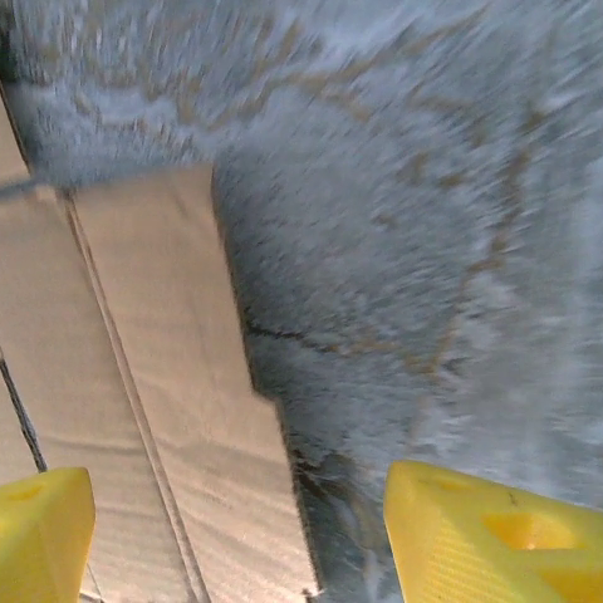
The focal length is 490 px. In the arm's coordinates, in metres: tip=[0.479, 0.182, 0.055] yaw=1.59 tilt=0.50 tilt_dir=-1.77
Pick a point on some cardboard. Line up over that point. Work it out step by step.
Cardboard: pixel (24, 333)
Spot straight below the gripper: (302, 404)
Offset right in the image ≈ -0.091 m
Offset up in the image ≈ 0.005 m
Image right, in the arm's axes = (cos(yaw), sin(yaw)) = (cos(1.59), sin(1.59)) = (-0.019, 1.000)
Image up, in the arm's axes = (-sin(yaw), cos(yaw)) = (-1.000, -0.019)
Move = offset right × image right + offset up × image up = -0.091 × (-0.019, 1.000) + 0.005 × (-1.000, -0.019) = (-0.003, -0.091) m
New position = tip + move = (0.479, 0.182) + (-0.003, -0.091) = (0.476, 0.091) m
Length of the move = √((-0.003)² + (-0.091)²) = 0.091 m
Lined up already (within 0.02 m)? 0.091 ≥ 0.02, so no
